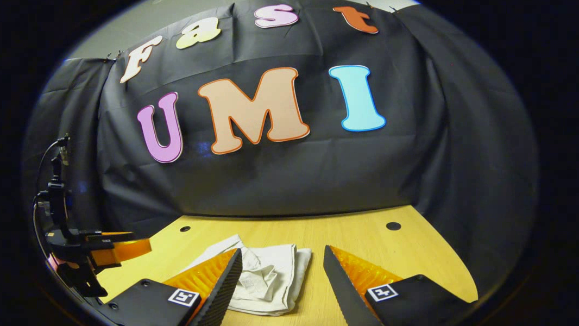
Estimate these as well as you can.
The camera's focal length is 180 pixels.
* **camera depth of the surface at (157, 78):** 56 centimetres
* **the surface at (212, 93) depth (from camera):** 57 centimetres
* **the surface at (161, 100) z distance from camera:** 56 centimetres
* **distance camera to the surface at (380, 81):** 52 centimetres
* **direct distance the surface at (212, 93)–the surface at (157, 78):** 37 centimetres
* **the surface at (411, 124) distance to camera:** 52 centimetres
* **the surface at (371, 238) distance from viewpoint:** 45 centimetres
